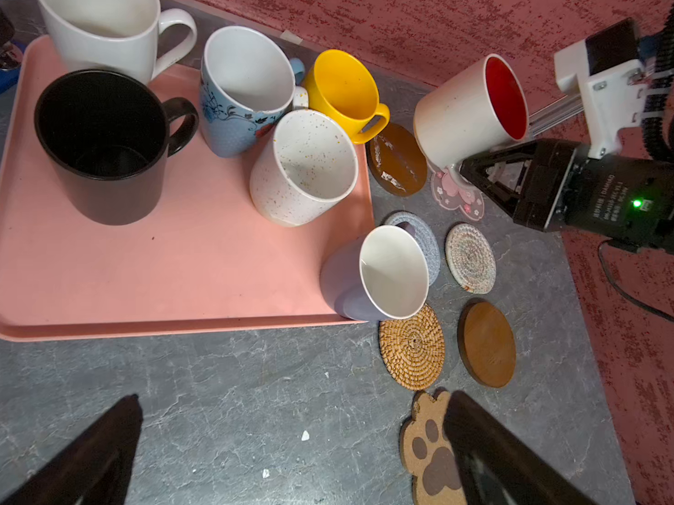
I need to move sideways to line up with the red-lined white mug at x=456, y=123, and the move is 16.4 centimetres right.
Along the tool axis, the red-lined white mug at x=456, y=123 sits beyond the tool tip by 25.5 centimetres.
